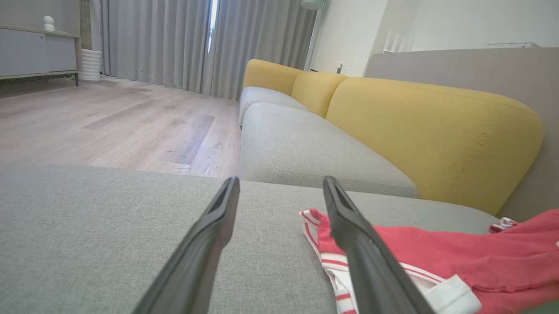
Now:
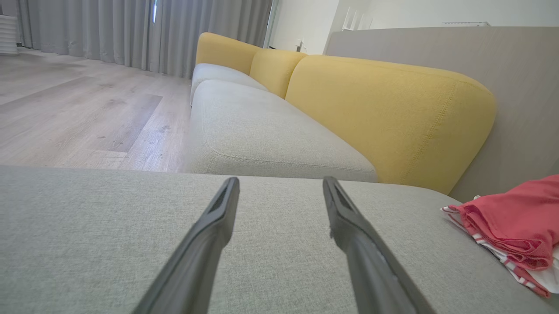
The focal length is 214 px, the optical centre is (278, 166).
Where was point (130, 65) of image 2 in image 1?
[187, 89]
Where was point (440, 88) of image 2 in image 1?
[481, 111]
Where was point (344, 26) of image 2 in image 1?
[385, 48]
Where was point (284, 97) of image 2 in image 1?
[324, 116]
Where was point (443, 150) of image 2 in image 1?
[486, 170]
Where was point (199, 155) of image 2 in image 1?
[258, 168]
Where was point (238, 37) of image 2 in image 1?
[281, 61]
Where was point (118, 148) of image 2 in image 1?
[182, 161]
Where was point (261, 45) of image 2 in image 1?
[302, 68]
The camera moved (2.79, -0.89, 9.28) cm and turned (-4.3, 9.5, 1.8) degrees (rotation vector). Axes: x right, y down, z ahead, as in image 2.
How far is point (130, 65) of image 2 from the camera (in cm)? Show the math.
In image 1: (187, 89)
Lens distortion: small
Without the rotation = (187, 89) rotated by (4.3, -9.5, -1.8) degrees = (134, 66)
Shift in x = 134 - 130 = 4 px, too small to triangulate
Depth by eye: about 282.3 cm
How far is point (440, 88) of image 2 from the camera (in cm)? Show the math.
In image 1: (481, 111)
Lens distortion: too large to triangulate
Depth by eye: about 59.4 cm
